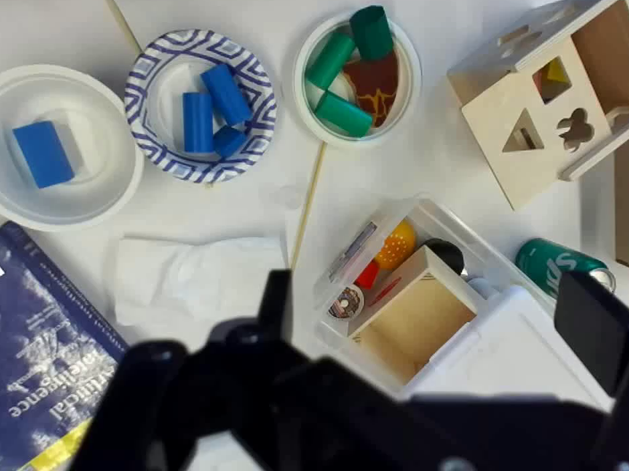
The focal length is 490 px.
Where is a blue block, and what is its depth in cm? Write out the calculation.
Position in the image: (52, 172)
Edges: (31, 124), (57, 184)
Apparent size = sqrt((57 - 31)^2 + (184 - 124)^2) = 65 px
True size ≈ 6.1 cm
Depth = focal length * true size / apparent size = 490 * 6.1 / 65 = 46.0 cm
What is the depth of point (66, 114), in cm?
50.5
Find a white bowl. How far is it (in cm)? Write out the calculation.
Position in the image: (31, 94)
Edges: (16, 67), (77, 227)
Apparent size = sqrt((77 - 16)^2 + (227 - 67)^2) = 171 px
True size ≈ 15.5 cm
Depth = focal length * true size / apparent size = 490 * 15.5 / 171 = 44.4 cm
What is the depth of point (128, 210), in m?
0.548
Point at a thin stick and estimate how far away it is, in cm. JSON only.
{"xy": [317, 166], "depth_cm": 59.1}
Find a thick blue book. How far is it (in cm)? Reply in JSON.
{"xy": [11, 346], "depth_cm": 51.3}
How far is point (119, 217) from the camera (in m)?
0.548
